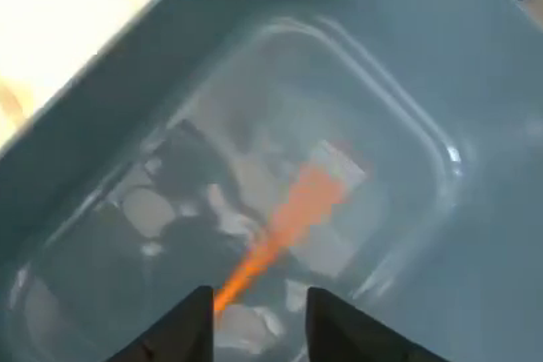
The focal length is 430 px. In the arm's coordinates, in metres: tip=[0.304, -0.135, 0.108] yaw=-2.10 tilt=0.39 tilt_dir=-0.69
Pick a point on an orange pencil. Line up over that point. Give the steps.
Orange pencil: pixel (285, 230)
Spot straight below the gripper: (233, 279)
Offset right in the image ≈ 0.028 m
Offset up in the image ≈ 0.026 m
Image right, in the arm's axes = (cos(yaw), sin(yaw)) = (cos(-2.10), sin(-2.10)) = (-0.505, -0.863)
Image up, in the arm's axes = (-sin(yaw), cos(yaw)) = (0.863, -0.505)
Move = offset right × image right + offset up × image up = 0.028 × (-0.505, -0.863) + 0.026 × (0.863, -0.505) = (0.008, -0.037) m
Goal = tip + move = (0.304, -0.135) + (0.008, -0.037) = (0.312, -0.172) m
Distance to move = √(0.008² + (-0.037)²) = 0.038 m
Lined up before the move (within 0.02 m)? 0.038 ≥ 0.02, so no
